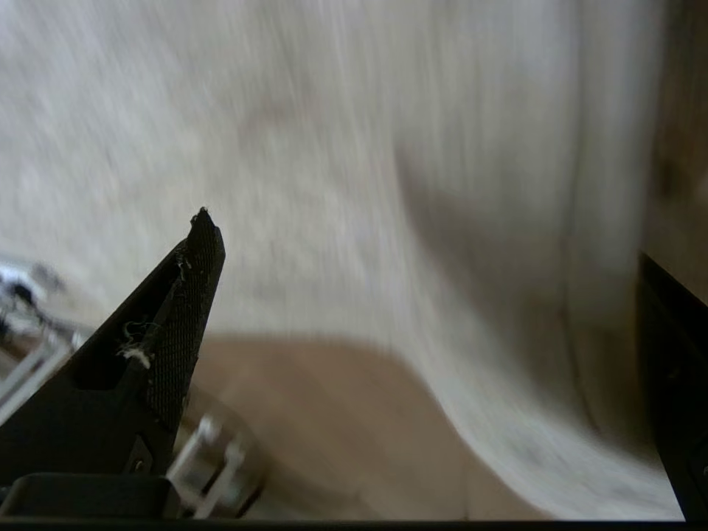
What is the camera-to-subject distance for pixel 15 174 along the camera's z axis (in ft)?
1.720

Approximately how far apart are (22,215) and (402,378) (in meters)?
0.526

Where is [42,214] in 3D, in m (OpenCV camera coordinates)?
(-0.374, -0.061, 0.580)

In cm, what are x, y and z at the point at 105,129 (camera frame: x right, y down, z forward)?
(-19.1, -10.5, 37.3)

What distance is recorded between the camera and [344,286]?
38.6cm

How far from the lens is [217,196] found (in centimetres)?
37.0

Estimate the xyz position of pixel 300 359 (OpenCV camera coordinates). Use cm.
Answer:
(-6.1, 10.8, 55.0)

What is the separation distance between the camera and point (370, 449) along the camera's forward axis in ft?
2.286

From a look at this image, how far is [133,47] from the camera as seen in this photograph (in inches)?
11.38

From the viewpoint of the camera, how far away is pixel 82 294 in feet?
2.529

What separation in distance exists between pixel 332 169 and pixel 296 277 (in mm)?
143

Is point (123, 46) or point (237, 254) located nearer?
point (123, 46)

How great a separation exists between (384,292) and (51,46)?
285 mm

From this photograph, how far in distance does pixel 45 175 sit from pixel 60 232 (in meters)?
0.130

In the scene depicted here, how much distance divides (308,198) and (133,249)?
0.979ft

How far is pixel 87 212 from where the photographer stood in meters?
0.512

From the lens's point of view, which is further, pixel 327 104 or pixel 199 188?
pixel 199 188

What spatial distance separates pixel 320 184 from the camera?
0.305 metres

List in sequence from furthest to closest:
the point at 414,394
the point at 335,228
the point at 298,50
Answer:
the point at 414,394, the point at 335,228, the point at 298,50

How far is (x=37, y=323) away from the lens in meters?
1.049

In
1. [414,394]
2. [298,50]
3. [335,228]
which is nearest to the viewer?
[298,50]

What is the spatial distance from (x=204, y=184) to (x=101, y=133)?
0.315 feet

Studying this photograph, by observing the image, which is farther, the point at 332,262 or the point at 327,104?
the point at 332,262
